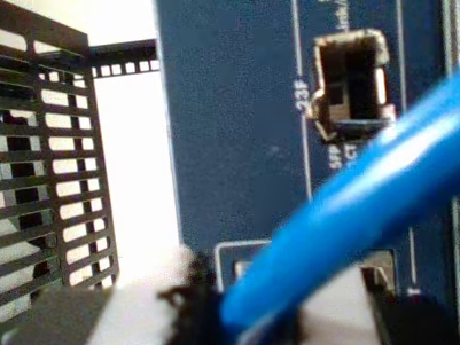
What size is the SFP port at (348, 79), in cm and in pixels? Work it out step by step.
True size ≈ 1.7 cm
Edge pixels: (343, 34), (355, 139)
Size in the image = √((355 − 343)² + (139 − 34)²) = 106 px
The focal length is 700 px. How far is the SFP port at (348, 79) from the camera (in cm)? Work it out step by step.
Distance = focal length × true size ÷ size in the image = 700 × 1.7 ÷ 106 = 11.2 cm
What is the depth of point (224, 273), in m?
0.123
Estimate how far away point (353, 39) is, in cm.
11.3
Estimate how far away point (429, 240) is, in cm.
11.8
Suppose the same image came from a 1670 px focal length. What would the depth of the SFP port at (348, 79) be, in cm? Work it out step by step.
Distance = focal length × true size ÷ size in the image = 1670 × 1.7 ÷ 106 = 26.8 cm
